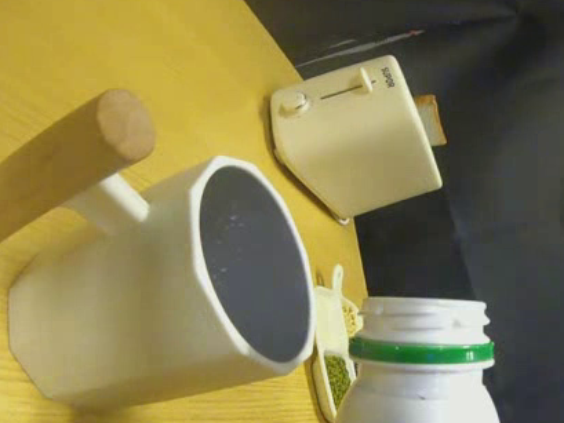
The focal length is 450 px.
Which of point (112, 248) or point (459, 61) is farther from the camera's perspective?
point (459, 61)

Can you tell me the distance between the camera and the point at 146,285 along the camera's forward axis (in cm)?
12.4

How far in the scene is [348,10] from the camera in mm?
884

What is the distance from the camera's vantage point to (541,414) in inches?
21.29

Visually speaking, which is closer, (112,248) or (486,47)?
(112,248)

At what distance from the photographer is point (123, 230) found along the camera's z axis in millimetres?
133

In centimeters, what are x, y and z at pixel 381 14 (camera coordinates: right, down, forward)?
(17.0, -51.0, 89.7)

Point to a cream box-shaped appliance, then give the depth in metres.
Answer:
(355, 135), 0.454 metres

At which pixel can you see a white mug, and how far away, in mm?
[144, 301], 123 mm

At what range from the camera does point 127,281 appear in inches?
5.00

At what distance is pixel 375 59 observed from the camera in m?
0.483

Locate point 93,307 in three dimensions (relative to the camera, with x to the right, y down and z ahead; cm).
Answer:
(-6.1, 3.0, 13.3)

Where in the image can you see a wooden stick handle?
(47,170)

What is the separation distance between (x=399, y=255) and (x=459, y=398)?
68.3 cm

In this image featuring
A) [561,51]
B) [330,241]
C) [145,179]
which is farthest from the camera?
[561,51]

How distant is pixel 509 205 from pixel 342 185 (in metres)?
0.364

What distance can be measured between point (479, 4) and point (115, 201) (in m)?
1.017

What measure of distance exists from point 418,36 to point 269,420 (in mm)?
984

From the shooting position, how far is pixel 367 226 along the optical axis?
0.801m

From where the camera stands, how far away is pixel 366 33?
946mm

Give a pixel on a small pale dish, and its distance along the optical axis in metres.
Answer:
(334, 356), 0.392 metres
